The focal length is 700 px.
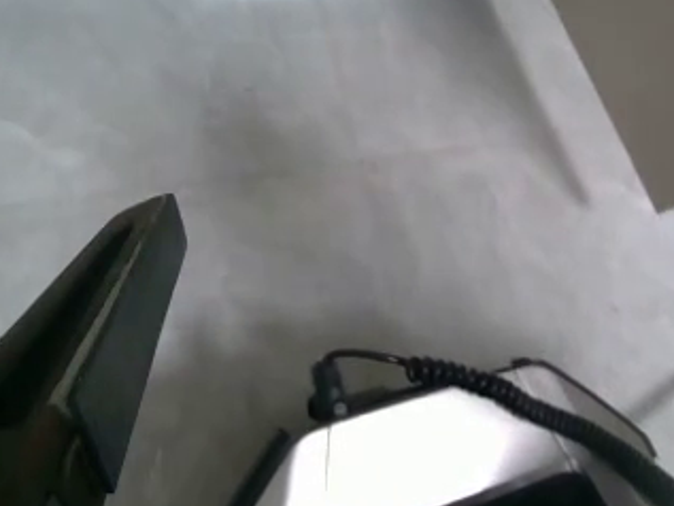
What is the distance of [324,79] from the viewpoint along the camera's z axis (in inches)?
33.93

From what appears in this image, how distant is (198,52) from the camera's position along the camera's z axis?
819mm

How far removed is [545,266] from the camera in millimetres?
916

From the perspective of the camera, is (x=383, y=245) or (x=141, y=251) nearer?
(x=141, y=251)

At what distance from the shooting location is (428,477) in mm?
540

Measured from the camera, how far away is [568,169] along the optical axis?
95.2 cm

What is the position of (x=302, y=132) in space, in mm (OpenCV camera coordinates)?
(-39, -147, 842)

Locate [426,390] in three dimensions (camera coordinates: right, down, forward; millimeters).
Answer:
(73, 110, 560)

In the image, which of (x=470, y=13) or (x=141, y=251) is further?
(x=470, y=13)

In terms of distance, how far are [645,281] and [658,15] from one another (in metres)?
0.392

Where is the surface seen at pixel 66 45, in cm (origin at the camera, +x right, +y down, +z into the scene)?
(-29.4, -22.8, 77.7)

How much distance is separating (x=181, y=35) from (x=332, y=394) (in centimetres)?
47.8

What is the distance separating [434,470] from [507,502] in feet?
0.232

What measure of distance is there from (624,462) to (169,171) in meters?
0.553

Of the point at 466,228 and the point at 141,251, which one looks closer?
the point at 141,251

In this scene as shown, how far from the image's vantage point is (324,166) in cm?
84.2

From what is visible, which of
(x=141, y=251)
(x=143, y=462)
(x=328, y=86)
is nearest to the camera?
(x=141, y=251)

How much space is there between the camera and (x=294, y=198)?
0.824 metres

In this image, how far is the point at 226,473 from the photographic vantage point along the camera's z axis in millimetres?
759

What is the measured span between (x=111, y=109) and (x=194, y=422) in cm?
35.2

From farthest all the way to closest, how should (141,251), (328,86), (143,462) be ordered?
(328,86) → (143,462) → (141,251)

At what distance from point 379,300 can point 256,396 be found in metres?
0.183

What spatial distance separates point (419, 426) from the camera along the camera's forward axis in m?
0.546
